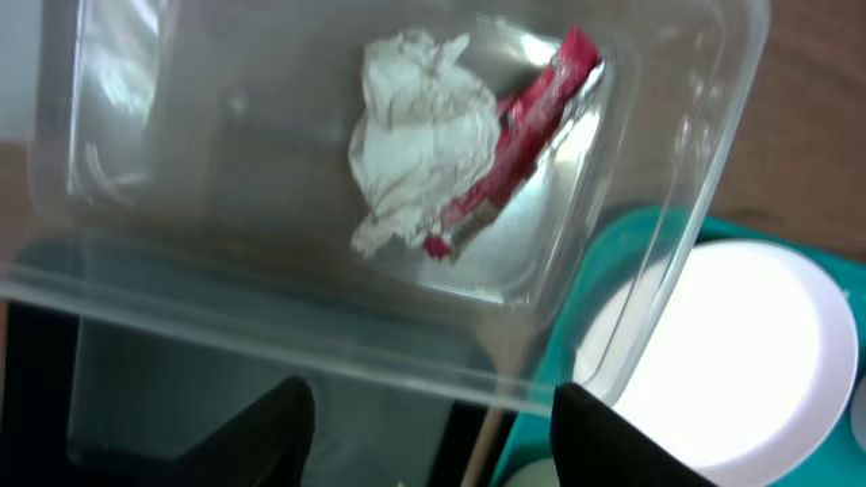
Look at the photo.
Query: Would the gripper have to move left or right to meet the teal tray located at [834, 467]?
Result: Right, as far as I can tell.
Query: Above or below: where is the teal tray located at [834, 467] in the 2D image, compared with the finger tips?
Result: In the 2D image, the teal tray located at [834, 467] is below the finger tips.
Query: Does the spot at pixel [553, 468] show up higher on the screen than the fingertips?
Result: No.
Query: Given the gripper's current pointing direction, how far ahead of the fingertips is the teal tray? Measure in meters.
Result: 0.151 m ahead.
